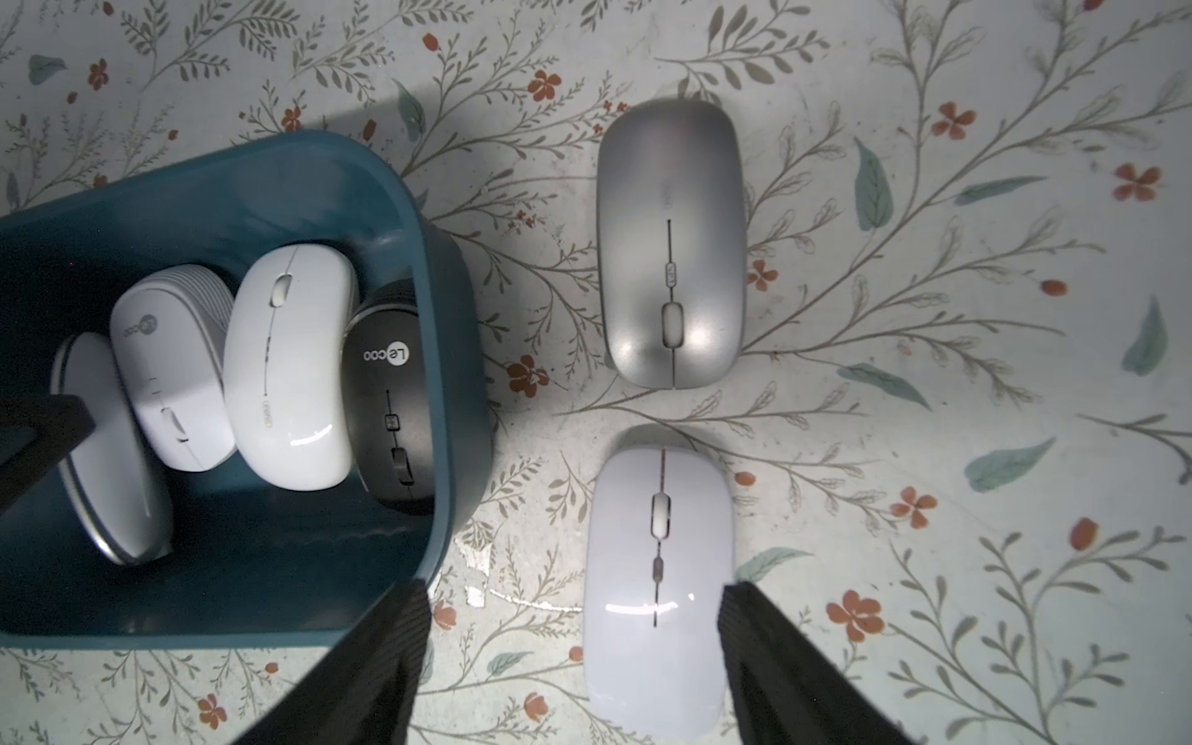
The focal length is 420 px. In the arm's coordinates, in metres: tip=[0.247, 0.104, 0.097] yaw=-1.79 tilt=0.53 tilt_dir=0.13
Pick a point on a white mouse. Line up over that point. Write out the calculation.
White mouse: at (654, 580)
Where the gripper would land: (616, 506)
Offset right in the picture ≈ 0.016 m
Offset up in the picture ≈ -0.024 m
Picture right, in the arm's axes = (cos(yaw), sin(yaw)) = (cos(-1.79), sin(-1.79)) = (-0.217, -0.976)
Picture up, in the arm's axes = (-sin(yaw), cos(yaw)) = (0.976, -0.217)
Move = offset right * picture right + offset up * picture up = 0.016 * (-0.217, -0.976) + (-0.024) * (0.976, -0.217) = (-0.027, -0.010) m
New position = tip + move = (0.247, 0.104) + (-0.027, -0.010) = (0.220, 0.094) m
Distance to move = sqrt((-0.027)^2 + (-0.010)^2) = 0.029 m
Lined up before the move (within 0.02 m)? 0.029 >= 0.02, so no
